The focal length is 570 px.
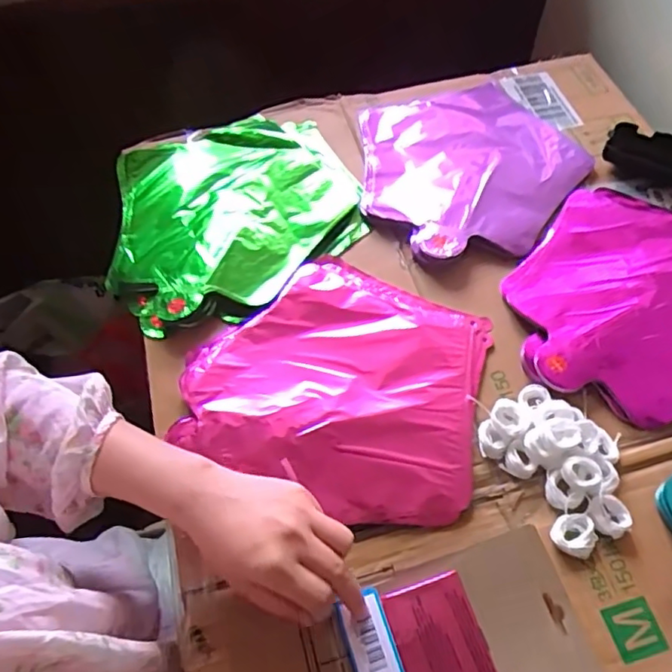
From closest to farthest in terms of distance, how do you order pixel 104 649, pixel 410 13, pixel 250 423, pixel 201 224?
pixel 104 649, pixel 250 423, pixel 201 224, pixel 410 13

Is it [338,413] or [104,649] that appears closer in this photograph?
[104,649]

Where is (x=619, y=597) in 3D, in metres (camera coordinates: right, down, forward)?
(0.195, 0.179, 0.393)

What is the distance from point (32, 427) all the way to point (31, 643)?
0.161 metres

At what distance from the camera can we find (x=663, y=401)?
0.460 meters

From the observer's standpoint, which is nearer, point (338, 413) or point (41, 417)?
point (41, 417)

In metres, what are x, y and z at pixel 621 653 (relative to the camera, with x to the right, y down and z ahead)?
(0.188, 0.209, 0.376)

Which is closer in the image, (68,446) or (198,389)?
(68,446)

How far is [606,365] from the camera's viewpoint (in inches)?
18.47

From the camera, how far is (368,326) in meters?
0.499

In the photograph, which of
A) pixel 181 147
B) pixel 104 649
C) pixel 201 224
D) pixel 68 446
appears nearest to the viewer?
pixel 104 649

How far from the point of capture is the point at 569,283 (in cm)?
51.5

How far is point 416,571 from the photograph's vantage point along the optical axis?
405mm

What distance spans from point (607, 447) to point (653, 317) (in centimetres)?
13.5

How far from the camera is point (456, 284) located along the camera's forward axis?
20.83 inches

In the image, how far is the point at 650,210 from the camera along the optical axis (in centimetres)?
57.8

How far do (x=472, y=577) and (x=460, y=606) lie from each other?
2.7 centimetres

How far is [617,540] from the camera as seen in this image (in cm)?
40.8

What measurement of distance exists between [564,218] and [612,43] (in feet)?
2.247

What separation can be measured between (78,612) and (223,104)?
2.767 ft

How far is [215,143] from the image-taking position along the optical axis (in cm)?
62.7

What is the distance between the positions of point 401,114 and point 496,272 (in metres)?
0.242

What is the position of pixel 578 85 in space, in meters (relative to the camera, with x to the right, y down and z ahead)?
(0.292, -0.302, 0.690)
